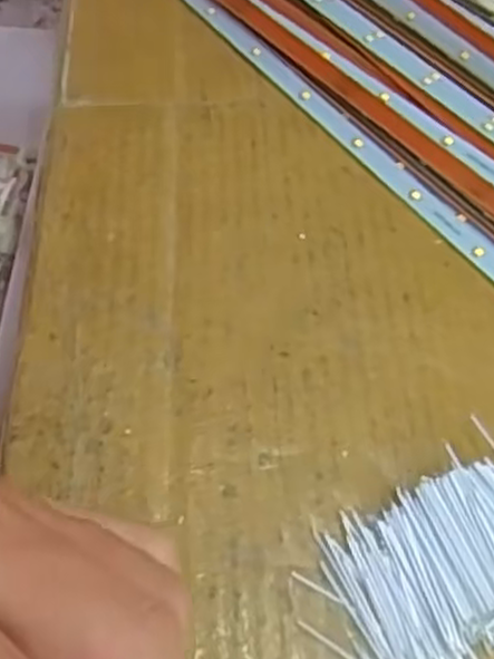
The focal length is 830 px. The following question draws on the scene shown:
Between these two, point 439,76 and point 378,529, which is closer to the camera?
point 378,529

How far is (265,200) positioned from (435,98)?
0.088 metres

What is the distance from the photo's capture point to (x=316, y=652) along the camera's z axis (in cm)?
23.6

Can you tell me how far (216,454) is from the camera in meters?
0.262

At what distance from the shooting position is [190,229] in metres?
0.303

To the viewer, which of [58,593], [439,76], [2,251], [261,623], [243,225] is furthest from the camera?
[2,251]

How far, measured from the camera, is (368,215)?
1.040 feet

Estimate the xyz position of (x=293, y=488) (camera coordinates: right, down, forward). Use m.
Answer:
(0.014, 0.046, 0.258)

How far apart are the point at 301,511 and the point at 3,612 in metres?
0.103

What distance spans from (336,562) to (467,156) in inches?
6.33

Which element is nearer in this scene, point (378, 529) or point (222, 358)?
point (378, 529)

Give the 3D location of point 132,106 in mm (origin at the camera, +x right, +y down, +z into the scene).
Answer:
(-47, -91, 333)

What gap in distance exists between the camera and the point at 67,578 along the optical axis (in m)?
0.175

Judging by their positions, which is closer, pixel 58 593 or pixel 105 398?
pixel 58 593

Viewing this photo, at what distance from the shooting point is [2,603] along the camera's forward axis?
0.563 ft

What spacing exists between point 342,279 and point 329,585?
10.4 centimetres

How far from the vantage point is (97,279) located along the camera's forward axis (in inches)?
11.36

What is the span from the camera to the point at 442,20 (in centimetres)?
36.5

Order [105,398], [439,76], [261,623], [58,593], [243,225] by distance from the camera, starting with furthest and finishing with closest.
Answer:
[439,76] > [243,225] > [105,398] > [261,623] > [58,593]

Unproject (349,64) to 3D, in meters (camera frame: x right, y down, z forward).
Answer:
(0.044, -0.113, 0.342)

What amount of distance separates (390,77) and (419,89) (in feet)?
0.045

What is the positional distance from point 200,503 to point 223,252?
0.293 feet

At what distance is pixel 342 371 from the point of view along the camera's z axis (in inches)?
11.02
